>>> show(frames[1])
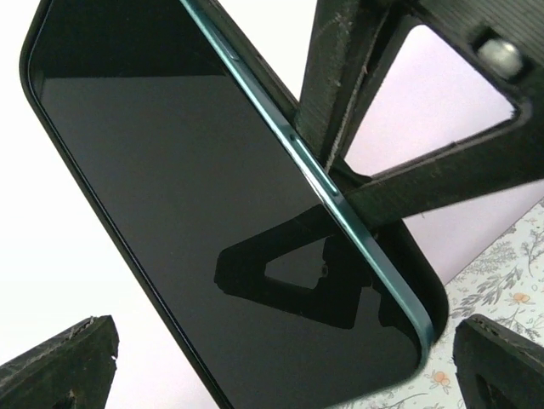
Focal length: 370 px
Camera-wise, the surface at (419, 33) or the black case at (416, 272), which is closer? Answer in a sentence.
In the comparison between the surface at (419, 33) and the black case at (416, 272), the closer to the camera is the black case at (416, 272).
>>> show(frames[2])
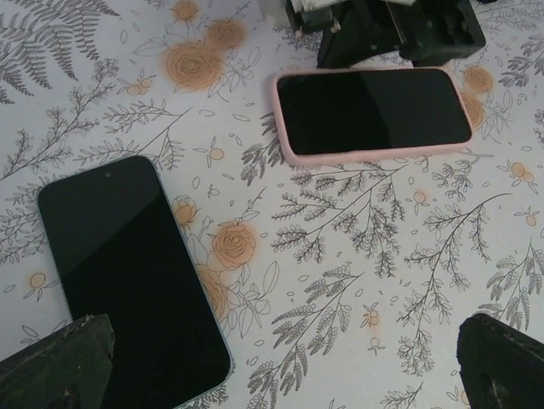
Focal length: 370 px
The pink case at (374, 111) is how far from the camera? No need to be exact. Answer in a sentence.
The pink case at (374, 111) has a depth from the camera of 28 cm.
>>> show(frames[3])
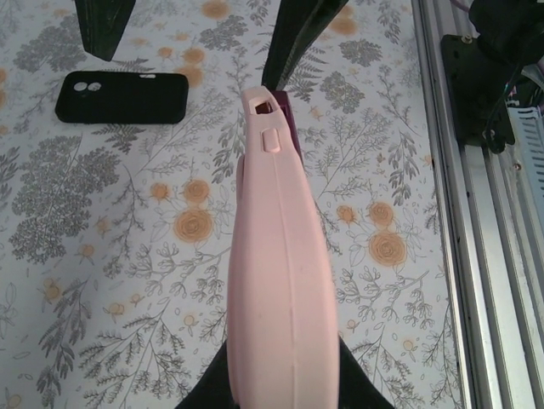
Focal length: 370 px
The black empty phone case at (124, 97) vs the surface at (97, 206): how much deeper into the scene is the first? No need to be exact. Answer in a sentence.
Relative to the surface at (97, 206), the black empty phone case at (124, 97) is further back by 7 cm.
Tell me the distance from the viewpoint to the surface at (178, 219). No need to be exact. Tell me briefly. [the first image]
The surface at (178, 219) sits 11 cm from the camera.
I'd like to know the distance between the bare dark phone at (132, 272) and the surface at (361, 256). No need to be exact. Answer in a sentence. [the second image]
Taking depth into account, the bare dark phone at (132, 272) and the surface at (361, 256) are 14 cm apart.
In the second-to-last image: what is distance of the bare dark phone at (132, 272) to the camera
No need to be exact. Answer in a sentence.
The depth at the bare dark phone at (132, 272) is 21 cm.
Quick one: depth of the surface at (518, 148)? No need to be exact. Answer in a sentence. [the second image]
Seen from the camera, the surface at (518, 148) lies at a depth of 30 cm.
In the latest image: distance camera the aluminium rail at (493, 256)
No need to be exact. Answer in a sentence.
The distance from the camera to the aluminium rail at (493, 256) is 38 cm.
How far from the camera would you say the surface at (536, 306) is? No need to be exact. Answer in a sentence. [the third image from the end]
From the lens, the surface at (536, 306) is about 42 cm away.
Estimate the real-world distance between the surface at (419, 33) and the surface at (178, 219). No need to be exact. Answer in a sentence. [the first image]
distance from the surface at (419, 33) to the surface at (178, 219) is roughly 43 cm
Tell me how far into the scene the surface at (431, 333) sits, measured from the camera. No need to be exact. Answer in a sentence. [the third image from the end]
The distance from the camera to the surface at (431, 333) is 8 cm.
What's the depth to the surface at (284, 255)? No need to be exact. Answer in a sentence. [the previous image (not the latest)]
Judging by eye, the surface at (284, 255) is 24 cm from the camera.
